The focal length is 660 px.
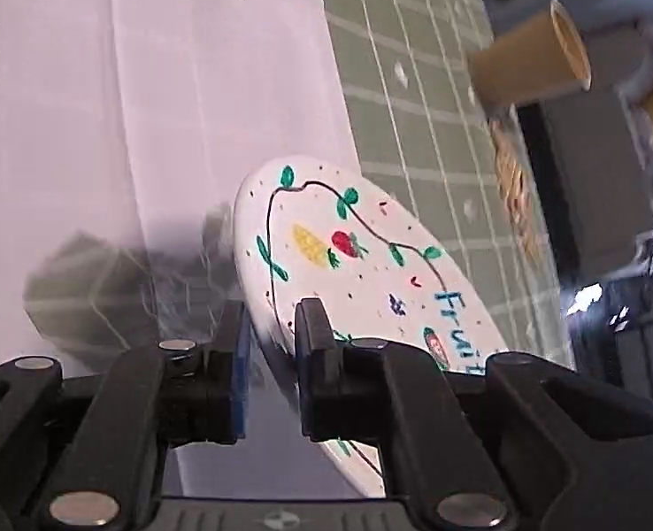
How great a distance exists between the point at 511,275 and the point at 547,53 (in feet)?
0.57

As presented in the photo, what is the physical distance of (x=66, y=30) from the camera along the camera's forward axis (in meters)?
0.22

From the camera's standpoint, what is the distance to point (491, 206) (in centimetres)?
47.4

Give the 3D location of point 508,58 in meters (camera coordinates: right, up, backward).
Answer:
(0.148, 0.161, -0.498)

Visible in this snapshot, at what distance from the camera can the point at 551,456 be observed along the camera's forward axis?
75 mm

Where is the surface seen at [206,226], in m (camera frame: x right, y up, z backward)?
(-0.047, 0.015, -0.256)

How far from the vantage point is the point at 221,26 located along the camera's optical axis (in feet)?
0.95

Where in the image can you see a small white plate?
(348,268)

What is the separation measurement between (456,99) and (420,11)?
0.242 ft

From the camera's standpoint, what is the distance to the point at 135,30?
25.0 cm

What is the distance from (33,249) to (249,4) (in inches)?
7.05

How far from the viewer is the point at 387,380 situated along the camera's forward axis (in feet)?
0.32

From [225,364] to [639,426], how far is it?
0.215 feet

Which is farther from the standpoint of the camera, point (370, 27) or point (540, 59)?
point (540, 59)

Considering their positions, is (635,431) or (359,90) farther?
(359,90)

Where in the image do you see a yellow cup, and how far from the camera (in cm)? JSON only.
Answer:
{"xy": [531, 56], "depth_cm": 48.6}

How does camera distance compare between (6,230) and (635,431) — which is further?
(6,230)

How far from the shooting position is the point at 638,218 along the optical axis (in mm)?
2394

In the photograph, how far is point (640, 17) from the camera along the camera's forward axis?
2.40m
